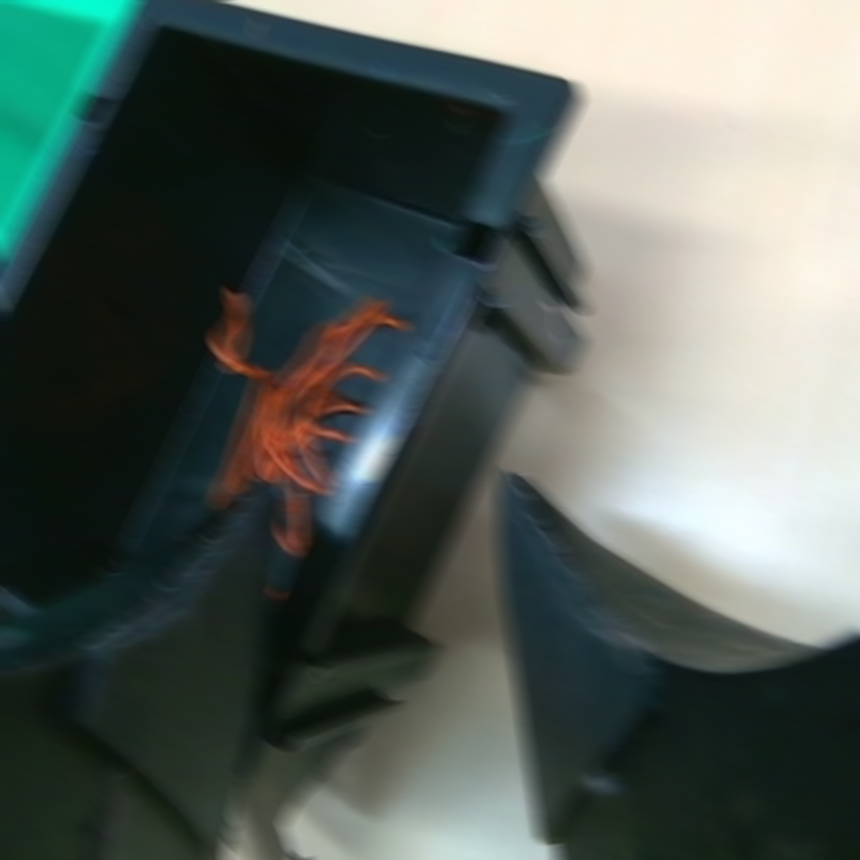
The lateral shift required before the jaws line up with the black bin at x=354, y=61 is 0.7 cm to the left.
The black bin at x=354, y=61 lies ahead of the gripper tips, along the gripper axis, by 7.2 cm.
